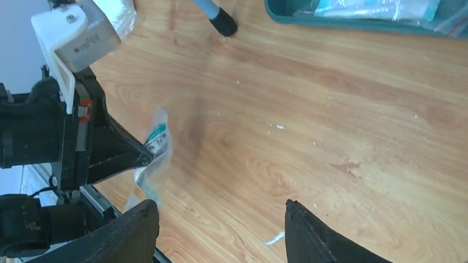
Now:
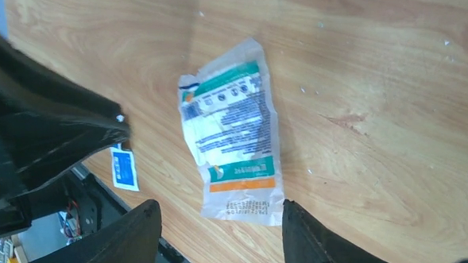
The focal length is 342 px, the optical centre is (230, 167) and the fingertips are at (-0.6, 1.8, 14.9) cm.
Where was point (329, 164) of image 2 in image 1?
[331, 200]
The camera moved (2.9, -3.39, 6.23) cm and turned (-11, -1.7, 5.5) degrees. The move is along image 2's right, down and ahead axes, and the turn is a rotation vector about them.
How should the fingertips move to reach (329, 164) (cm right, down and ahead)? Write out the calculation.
In image 1: (331, 200)
Lens distortion: small
With the camera's turn undone = (331, 200) rotated by (11, 1.7, -5.5) degrees = (342, 124)
Parallax in y = 124 - 164 = -40 px
Pixels from centre = 124 - 167 = -43 px
Depth = (focal length · move down - pixels from centre · move ahead) / parallax = (342 · (-3.39) - (-43) · 6.23) / (-40) = (-1159.38 - (-267.89)) / (-40) = -891.49 / (-40) = 22.3 cm
Right of the camera = (x - centre x) · depth / focal length = (329 - 230) · 22.3 / 342 = 6.5 cm
Down from the camera = (y - centre y) · depth / focal length = (164 - 167) · 22.3 / 342 = -0.2 cm
Offset = (right, down, depth) - fingertips = (6.5, -0.2, 22.3) - (-0.6, 1.8, 14.9) = (7.1, -2.0, 7.4) cm
If I closed now, would that point be between the fingertips? no
